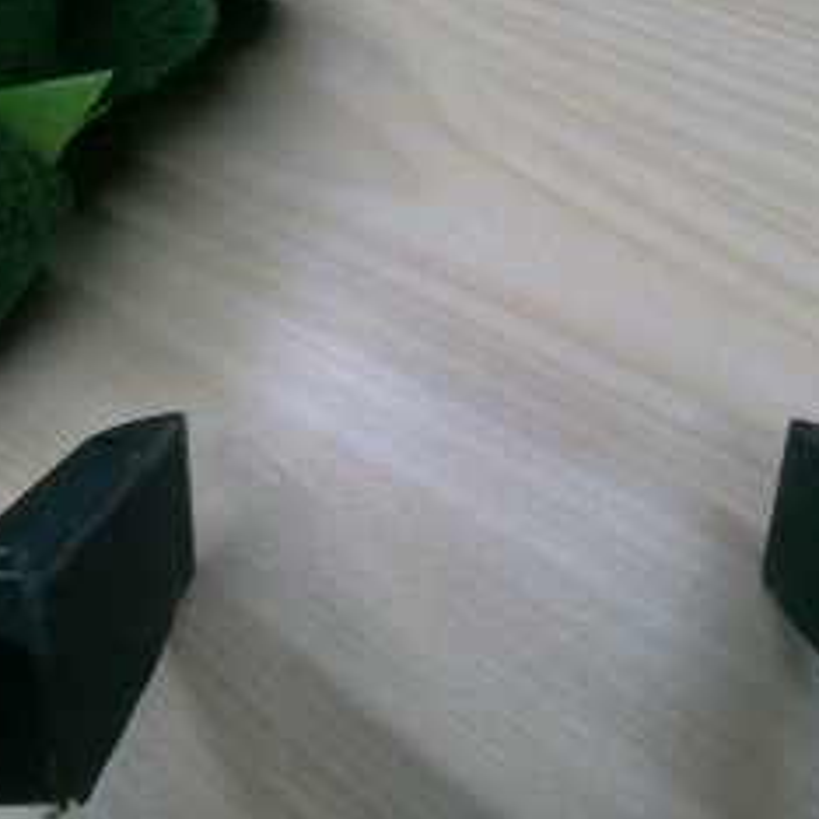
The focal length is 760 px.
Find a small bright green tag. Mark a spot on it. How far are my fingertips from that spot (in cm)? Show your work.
Where the fingertips would meet: pixel (465, 446), depth ≈ 11.2 cm
Small bright green tag: pixel (43, 110), depth ≈ 10.9 cm
Ahead = object depth - fingertip depth = 10.9 - 11.2 = -0.3 cm
Right of the fingertips ≈ -6.1 cm
Down from the fingertips ≈ -4.9 cm
Total distance = √(ahead² + right² + down²) = √((-0.3)² + (-6.1)² + (-4.9)²) = 7.8 cm
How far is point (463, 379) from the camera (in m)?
0.119
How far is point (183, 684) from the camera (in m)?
0.097
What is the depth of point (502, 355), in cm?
12.1
